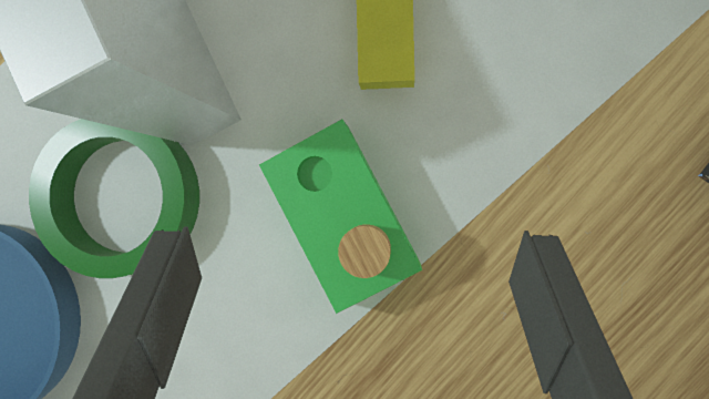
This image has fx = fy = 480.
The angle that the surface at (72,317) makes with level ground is 83 deg.
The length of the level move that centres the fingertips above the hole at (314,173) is 4.8 centimeters.
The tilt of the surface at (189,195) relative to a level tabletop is 90 deg.
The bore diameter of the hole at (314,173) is 2.1 centimeters.
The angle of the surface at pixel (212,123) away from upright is 0 deg.
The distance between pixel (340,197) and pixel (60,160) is 18.3 centimeters.
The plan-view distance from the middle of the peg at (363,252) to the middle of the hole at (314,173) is 5.3 centimeters.
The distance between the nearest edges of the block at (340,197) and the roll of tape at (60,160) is 5.2 centimeters.
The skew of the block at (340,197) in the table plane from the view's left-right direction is 62 deg.
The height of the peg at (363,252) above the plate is 1.7 centimeters.
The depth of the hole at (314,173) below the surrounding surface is 0.7 centimeters.
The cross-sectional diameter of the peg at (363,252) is 2.8 centimeters.
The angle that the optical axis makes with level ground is 84 deg.
